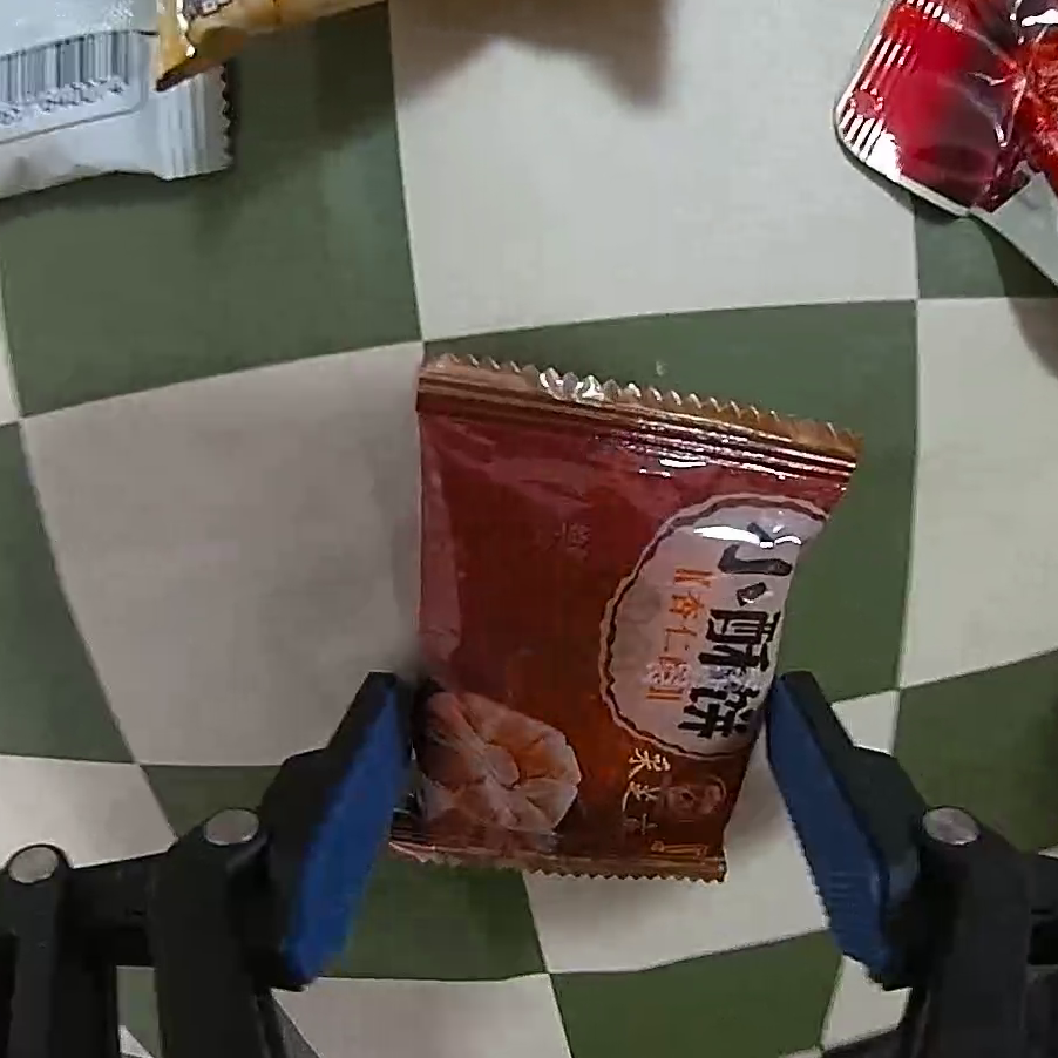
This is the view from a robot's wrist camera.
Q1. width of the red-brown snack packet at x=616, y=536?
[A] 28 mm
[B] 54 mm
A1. B

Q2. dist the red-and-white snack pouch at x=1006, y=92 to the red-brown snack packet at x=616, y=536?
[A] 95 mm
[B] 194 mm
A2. A

